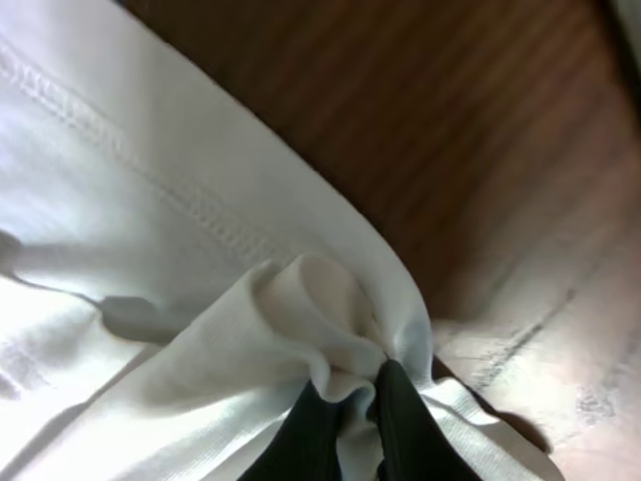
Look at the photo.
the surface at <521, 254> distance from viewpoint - 8.3 centimeters
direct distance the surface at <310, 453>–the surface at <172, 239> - 5.1 centimeters
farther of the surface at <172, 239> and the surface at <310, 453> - the surface at <172, 239>
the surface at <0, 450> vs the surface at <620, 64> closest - the surface at <620, 64>
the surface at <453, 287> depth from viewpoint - 8.7 centimeters
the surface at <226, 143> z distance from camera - 8.3 centimeters
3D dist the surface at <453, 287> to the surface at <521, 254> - 1.5 centimeters
